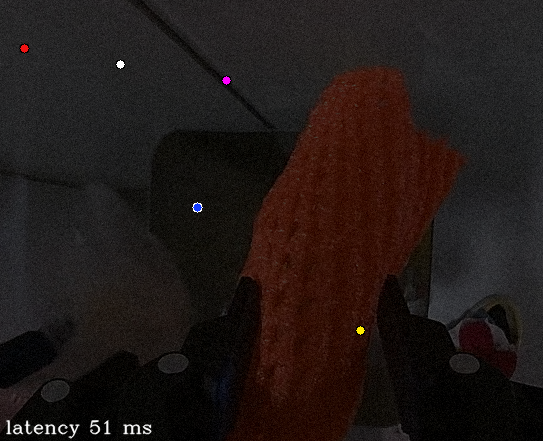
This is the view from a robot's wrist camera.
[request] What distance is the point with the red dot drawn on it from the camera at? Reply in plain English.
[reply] I'd estimate 138mm.
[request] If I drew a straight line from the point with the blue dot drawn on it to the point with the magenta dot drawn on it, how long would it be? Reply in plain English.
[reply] They're about 113mm apart.
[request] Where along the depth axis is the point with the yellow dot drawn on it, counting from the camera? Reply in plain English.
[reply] Its depth is about 101mm.
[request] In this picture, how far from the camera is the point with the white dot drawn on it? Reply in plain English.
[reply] Roughly 166mm.
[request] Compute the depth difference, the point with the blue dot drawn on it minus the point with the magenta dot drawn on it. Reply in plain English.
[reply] 92mm behind.
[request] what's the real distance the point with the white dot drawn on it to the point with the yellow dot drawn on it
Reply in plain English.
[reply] Roughly 152mm.
